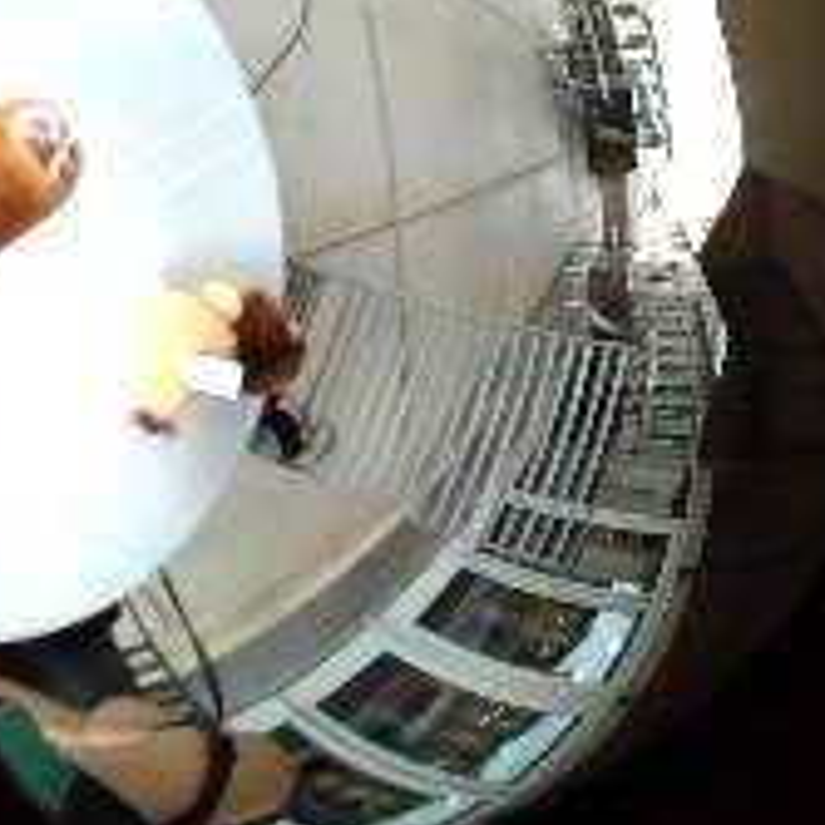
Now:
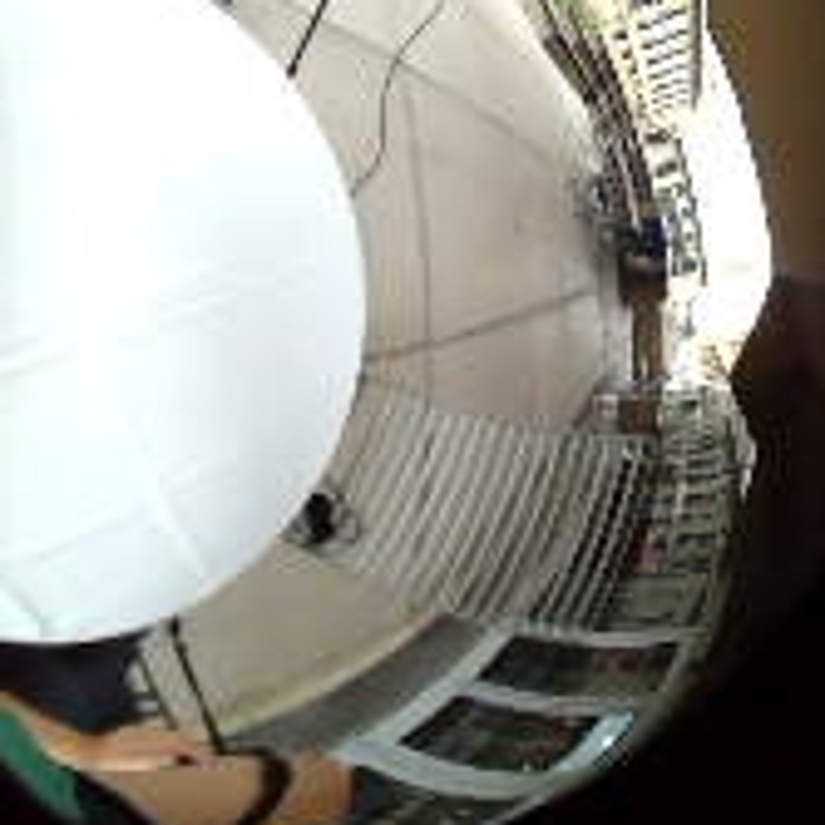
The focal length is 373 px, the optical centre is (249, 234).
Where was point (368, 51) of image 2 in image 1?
out of view
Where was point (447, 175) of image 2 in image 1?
[404, 40]
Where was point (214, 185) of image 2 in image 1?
[15, 90]
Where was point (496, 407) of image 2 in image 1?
[466, 285]
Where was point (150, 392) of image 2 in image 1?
out of view
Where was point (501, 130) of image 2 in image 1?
out of view
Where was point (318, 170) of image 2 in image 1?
[190, 37]
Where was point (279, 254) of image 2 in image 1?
[134, 172]
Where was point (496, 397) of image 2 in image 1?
[467, 271]
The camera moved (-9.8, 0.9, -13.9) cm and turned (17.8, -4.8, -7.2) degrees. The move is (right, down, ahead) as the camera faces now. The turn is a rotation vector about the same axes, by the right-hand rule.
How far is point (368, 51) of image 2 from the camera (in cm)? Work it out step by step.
Match in image 1: out of view, so can't triangulate
Depth ≈ 186.5 cm
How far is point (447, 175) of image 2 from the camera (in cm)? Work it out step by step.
Match in image 1: (404, 40)
Lens distortion: too large to triangulate
Depth ≈ 206.0 cm
